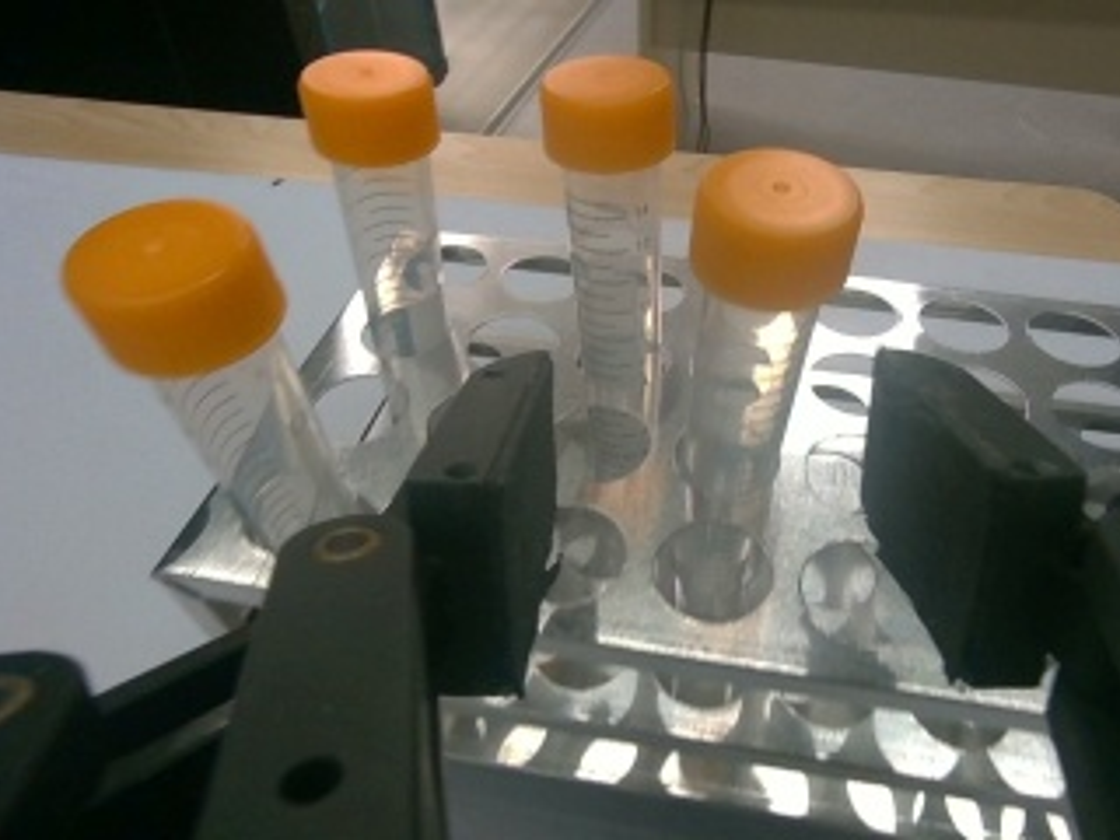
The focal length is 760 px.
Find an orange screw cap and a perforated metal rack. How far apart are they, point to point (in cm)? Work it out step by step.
Orange screw cap: at (778, 204), depth ≈ 9.3 cm
Perforated metal rack: at (775, 705), depth ≈ 10.3 cm
Gap across the image ≈ 6.5 cm
Depth gap = 10.3 - 9.3 = 1.0 cm
Distance = √(gap across the image² + depth gap²) = √(6.5² + 1.0²) = 6.6 cm
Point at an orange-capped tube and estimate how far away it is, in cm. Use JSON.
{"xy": [176, 295], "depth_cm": 8.2}
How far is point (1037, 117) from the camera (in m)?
1.98
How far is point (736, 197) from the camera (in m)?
0.09
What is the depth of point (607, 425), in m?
0.14
